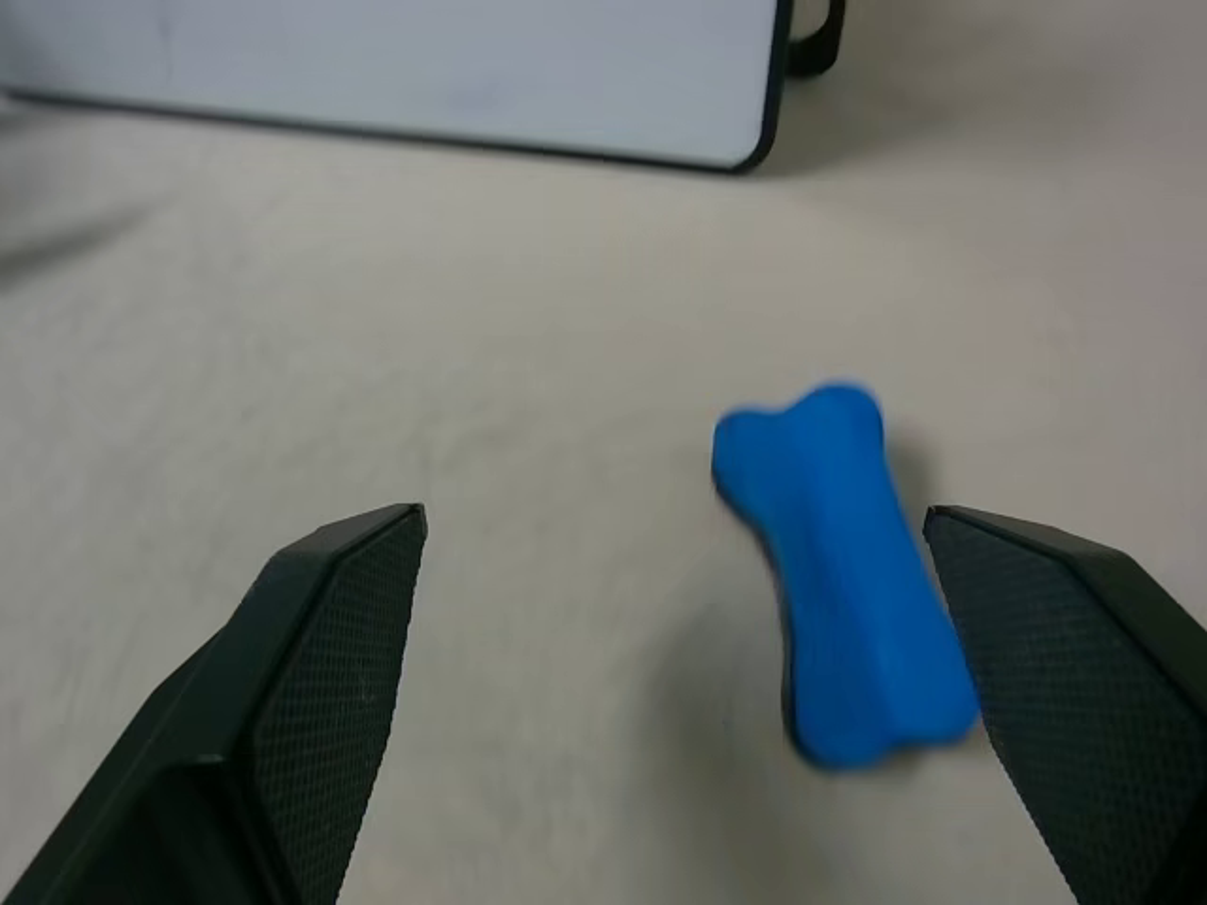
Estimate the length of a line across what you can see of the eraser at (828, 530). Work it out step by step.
Real size ≈ 7.3 cm
Opposite edges: (792, 405), (894, 752)
Size in pixels = sqrt((894 - 792)^2 + (752 - 405)^2) = 362 px
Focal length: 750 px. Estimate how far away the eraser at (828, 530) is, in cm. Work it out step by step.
Depth = focal length * real size / size in pixels = 750 * 7.3 / 362 = 15.1 cm
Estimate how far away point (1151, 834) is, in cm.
6.3
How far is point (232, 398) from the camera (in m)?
0.199
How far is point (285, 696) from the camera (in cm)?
6.2
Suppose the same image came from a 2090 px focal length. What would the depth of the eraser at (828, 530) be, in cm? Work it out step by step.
Depth = focal length * real size / size in pixels = 2090 * 7.3 / 362 = 42.1 cm
